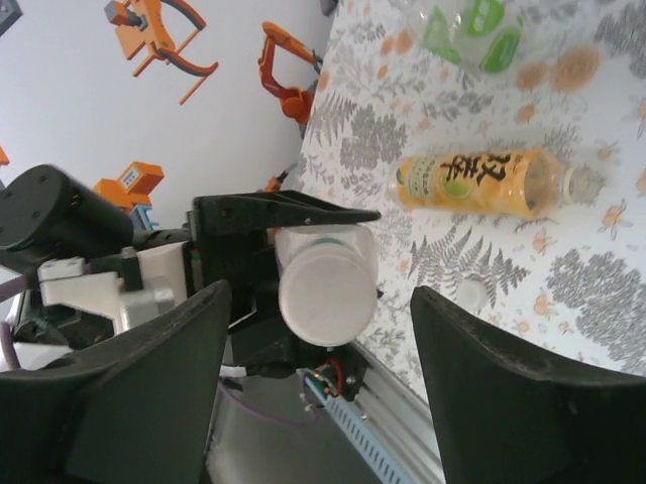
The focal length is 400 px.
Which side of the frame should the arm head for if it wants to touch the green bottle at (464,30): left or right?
right
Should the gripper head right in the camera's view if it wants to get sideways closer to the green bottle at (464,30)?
yes
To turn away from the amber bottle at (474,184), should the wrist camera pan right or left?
left
